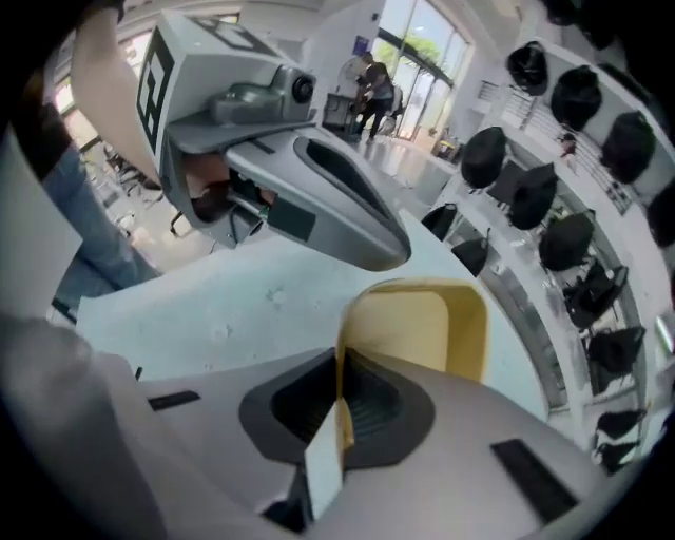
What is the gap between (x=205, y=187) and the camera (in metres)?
0.070

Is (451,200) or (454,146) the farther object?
(454,146)

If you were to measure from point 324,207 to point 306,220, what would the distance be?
0.012 meters

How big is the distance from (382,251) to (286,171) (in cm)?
6.2

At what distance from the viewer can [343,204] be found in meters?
0.075

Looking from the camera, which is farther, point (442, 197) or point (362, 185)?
point (442, 197)

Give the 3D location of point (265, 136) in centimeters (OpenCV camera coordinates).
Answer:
(-4.1, -7.4, 6.8)

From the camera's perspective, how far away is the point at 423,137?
3712 millimetres

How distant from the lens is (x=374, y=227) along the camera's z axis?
0.267 ft

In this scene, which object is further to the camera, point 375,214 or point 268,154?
point 375,214

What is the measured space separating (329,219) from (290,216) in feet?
0.063

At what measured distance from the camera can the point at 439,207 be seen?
0.616 m

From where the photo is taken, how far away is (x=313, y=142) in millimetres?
90

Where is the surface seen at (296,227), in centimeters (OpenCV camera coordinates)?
(-2.2, -2.2, 7.7)

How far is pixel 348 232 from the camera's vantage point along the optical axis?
0.076 meters

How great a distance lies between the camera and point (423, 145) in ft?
12.516

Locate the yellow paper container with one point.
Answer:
(417,327)

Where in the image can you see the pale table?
(243,306)

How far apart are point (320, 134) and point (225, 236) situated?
4.32 inches
